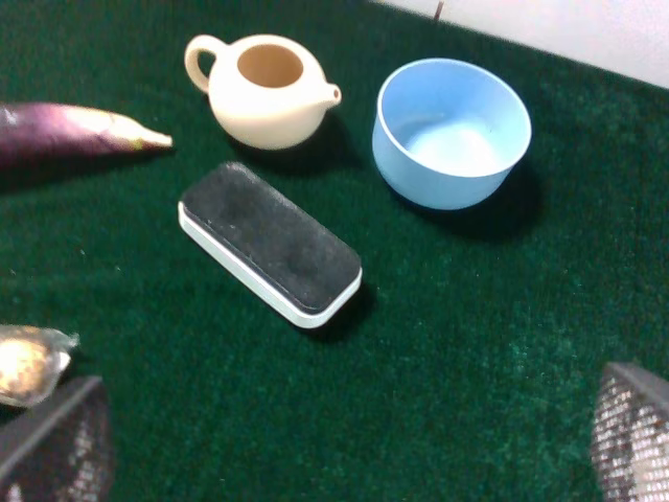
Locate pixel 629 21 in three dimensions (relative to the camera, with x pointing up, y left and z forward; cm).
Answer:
(20.4, -26.0, 55.4)

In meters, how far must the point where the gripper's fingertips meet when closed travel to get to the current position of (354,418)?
0.273

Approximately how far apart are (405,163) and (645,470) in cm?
34.7

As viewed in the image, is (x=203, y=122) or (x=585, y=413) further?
(x=203, y=122)

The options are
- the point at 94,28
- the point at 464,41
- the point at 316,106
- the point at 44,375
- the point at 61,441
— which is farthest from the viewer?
the point at 464,41

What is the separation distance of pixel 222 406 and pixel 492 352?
180 mm

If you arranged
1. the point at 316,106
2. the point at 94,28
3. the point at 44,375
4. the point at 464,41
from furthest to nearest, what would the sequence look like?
the point at 464,41 > the point at 94,28 > the point at 316,106 > the point at 44,375

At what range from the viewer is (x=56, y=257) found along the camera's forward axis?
414 mm

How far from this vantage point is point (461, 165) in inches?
19.75

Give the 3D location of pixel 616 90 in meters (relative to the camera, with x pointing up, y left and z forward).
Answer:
(0.149, -0.258, 0.578)

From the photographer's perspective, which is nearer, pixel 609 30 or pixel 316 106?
pixel 316 106

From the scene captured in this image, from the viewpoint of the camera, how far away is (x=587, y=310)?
44.8 centimetres

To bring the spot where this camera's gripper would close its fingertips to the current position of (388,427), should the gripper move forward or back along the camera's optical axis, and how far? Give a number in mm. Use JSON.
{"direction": "forward", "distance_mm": 264}

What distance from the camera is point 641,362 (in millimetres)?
431

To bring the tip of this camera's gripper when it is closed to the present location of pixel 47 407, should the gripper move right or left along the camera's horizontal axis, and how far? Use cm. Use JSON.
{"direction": "left", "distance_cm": 5.0}

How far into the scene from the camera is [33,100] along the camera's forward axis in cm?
48.3

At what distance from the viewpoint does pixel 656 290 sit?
1.524 feet

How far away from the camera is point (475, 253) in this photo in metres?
0.461

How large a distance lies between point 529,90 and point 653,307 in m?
0.220

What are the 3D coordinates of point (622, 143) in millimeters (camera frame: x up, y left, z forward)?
(95, -248, 542)

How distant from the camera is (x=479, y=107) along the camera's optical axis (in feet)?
1.652

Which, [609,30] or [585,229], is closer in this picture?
[585,229]

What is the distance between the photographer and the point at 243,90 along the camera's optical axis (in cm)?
43.7

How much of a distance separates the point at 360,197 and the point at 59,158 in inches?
8.52

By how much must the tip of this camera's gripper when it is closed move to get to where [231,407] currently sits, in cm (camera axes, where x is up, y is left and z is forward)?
(-6.0, 6.5, 25.8)

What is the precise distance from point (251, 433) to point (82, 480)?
10.84 inches

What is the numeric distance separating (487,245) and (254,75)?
8.39 inches
